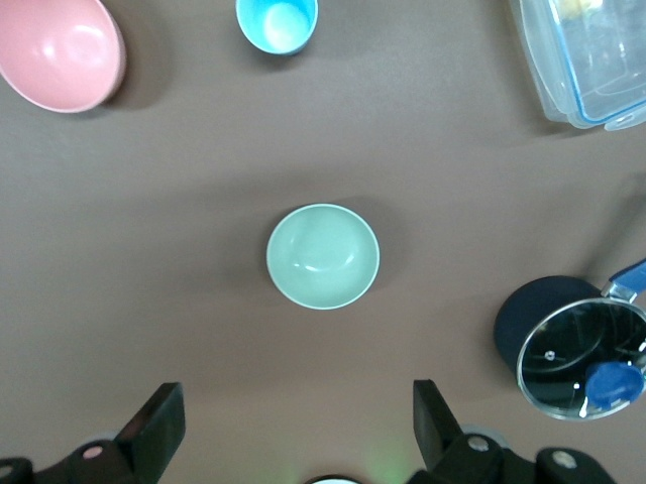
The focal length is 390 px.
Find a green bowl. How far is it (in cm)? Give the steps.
Location: (321, 247)
Edges: (266, 256), (379, 256)
Size in pixels = 379 - 266 = 113 px
Physical size ≈ 14.0 cm
Depth = focal length × physical size / size in pixels = 390 × 14.0 / 113 = 48.3 cm
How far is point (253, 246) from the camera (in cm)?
52.2
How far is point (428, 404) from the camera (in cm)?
12.7
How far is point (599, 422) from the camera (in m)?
0.60
